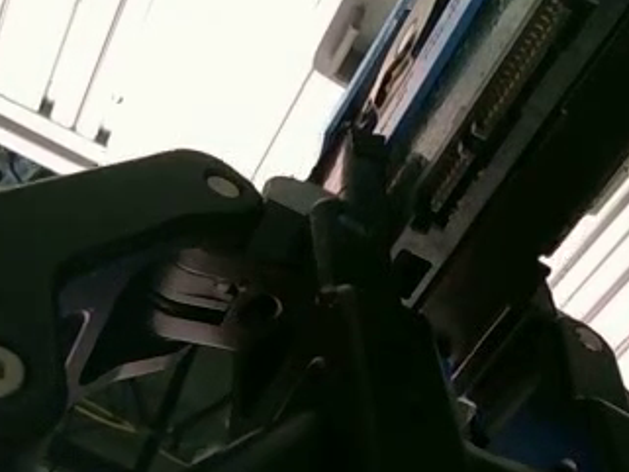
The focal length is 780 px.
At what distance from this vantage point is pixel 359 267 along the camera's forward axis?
0.107 m

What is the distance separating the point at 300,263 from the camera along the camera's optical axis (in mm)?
117

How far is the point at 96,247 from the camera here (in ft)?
0.303

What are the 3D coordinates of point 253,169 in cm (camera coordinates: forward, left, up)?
(53.0, 4.0, 4.4)

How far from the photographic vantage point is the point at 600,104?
0.370 ft

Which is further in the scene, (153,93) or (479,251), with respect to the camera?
(153,93)

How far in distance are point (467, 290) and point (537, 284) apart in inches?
0.46

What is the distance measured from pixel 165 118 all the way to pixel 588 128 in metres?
0.433

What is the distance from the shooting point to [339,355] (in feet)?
0.292

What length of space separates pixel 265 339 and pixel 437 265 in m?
0.033

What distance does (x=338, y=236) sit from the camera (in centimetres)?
11.3

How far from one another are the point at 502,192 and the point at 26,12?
1.465ft

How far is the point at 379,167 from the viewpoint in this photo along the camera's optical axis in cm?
14.9

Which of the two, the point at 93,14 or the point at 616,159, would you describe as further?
the point at 93,14

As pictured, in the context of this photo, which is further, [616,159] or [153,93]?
[153,93]

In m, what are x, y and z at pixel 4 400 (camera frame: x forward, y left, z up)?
(0.070, 0.027, -0.014)

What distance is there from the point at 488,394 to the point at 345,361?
49 mm

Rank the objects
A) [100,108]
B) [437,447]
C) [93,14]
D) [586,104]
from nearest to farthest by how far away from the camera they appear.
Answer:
1. [437,447]
2. [586,104]
3. [93,14]
4. [100,108]

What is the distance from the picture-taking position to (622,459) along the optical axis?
3.53 inches

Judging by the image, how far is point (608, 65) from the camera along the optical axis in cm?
11.0

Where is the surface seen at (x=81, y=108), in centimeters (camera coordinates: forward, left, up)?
(52.5, 15.2, 8.3)

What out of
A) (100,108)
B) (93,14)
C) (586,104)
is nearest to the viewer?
(586,104)

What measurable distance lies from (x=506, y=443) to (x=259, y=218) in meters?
0.050
